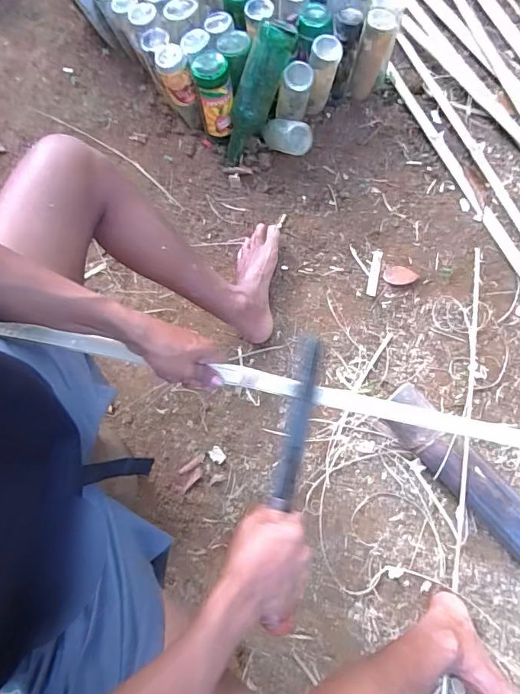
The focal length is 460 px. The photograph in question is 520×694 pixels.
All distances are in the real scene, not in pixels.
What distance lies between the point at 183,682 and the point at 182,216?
838mm

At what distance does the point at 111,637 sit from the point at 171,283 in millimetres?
500

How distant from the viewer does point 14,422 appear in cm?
39.1

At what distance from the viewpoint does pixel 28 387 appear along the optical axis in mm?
417

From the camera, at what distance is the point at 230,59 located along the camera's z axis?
2.890ft

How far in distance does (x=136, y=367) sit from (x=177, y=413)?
12.5cm

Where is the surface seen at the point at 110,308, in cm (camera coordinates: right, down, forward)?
(-15.7, -4.2, 49.4)

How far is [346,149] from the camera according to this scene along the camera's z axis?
1016mm

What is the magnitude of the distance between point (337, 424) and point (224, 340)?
0.913 ft

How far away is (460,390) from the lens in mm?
879

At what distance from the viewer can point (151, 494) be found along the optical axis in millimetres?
844

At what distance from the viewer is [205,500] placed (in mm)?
848

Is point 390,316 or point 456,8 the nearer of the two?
point 390,316

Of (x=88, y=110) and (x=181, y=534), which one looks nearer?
(x=181, y=534)

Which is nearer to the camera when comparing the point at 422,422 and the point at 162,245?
the point at 422,422

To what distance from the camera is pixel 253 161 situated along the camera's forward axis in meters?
0.99

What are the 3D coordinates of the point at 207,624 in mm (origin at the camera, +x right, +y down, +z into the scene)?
(-47, 255, 434)

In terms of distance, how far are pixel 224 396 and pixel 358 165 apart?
23.02 inches

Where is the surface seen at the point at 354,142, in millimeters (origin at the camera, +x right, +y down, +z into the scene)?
(214, -462, 1023)

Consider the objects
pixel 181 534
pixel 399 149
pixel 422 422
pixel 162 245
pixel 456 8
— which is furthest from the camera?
pixel 456 8

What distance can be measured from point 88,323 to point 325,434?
20.47 inches

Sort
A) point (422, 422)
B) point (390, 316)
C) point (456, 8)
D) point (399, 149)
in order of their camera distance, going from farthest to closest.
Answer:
1. point (456, 8)
2. point (399, 149)
3. point (390, 316)
4. point (422, 422)

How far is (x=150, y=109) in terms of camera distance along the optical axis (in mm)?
1069
